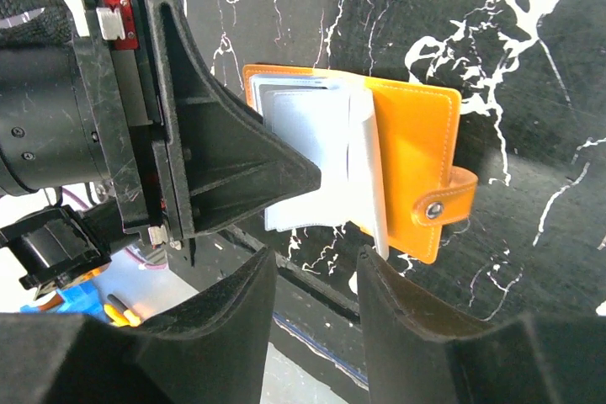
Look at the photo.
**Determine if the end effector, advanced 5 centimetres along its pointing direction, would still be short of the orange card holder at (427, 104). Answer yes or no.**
Yes

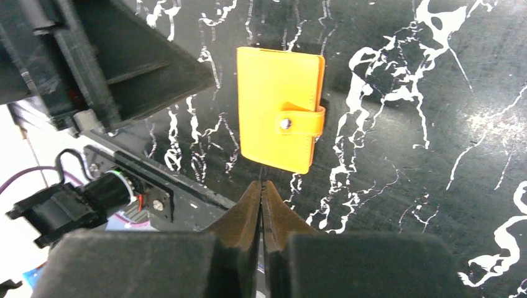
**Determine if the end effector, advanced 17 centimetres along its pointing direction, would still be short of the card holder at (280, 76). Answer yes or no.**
No

